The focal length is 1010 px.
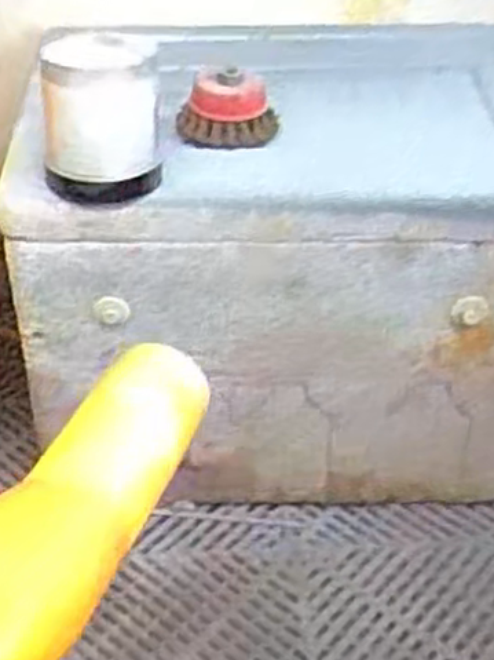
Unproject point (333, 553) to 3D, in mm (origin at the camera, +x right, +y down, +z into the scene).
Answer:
(74, 193, 880)

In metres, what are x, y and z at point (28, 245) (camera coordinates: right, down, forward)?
(-0.157, -0.060, 0.717)

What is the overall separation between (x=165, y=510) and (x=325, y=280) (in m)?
0.280

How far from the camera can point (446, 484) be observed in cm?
91.1

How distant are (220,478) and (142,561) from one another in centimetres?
9.8

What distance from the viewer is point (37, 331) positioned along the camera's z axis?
76.7 cm

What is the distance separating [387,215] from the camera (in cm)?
71.0

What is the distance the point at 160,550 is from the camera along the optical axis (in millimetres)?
877

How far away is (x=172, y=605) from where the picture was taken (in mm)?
835

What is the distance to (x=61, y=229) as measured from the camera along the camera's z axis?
0.707 metres

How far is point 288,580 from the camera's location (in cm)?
85.5

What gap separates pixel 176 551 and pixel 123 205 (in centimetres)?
33.2

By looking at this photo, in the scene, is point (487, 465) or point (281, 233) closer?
point (281, 233)

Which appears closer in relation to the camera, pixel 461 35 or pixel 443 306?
pixel 443 306

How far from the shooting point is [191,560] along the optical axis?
2.857 ft

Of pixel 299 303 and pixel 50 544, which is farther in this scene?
pixel 299 303

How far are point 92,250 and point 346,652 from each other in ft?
1.239

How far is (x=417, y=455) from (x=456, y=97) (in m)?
0.297

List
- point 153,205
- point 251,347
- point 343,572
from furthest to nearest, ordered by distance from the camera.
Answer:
point 343,572 → point 251,347 → point 153,205

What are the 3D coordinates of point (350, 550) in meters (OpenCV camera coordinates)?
(0.089, 0.192, 0.885)

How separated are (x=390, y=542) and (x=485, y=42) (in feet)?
1.463

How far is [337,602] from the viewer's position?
84.4 cm

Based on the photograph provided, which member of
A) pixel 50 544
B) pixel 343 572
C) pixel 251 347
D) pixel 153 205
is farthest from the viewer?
pixel 343 572
